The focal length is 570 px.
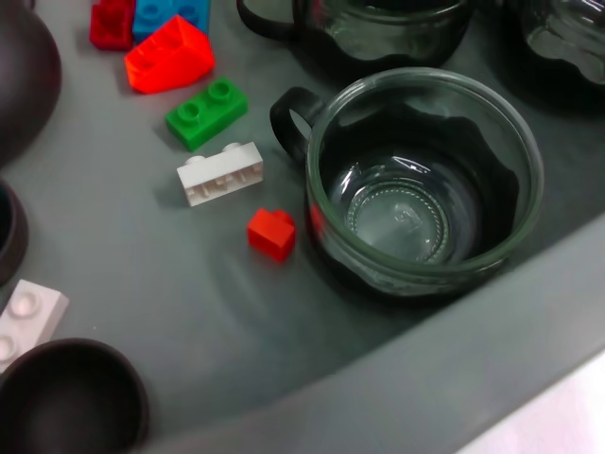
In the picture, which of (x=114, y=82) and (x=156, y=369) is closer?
(x=156, y=369)

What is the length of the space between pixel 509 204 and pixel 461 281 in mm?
38

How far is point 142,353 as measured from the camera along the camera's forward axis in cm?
20.5

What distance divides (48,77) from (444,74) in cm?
14.9

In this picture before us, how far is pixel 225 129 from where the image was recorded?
24.4 cm

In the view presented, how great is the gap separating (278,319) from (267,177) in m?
0.060

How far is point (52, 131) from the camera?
0.241m

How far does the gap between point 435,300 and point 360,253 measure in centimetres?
3.8

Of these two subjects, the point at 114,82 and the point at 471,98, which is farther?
the point at 114,82

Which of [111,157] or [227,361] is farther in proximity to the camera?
[111,157]

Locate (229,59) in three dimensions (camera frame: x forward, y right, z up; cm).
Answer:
(25.8, -3.0, 7.7)

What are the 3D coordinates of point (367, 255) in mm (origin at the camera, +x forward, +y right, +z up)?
(171, 21, -8)

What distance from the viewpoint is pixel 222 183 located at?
0.740ft

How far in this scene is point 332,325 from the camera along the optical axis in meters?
0.211

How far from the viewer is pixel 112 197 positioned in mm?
230

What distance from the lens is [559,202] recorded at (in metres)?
0.234

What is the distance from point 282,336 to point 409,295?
5.0 cm

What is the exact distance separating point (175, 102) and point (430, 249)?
0.406ft

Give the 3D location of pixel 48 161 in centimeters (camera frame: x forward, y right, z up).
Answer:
(23.5, -10.0, 2.8)

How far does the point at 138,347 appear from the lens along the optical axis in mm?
206

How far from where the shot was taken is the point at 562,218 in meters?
0.231
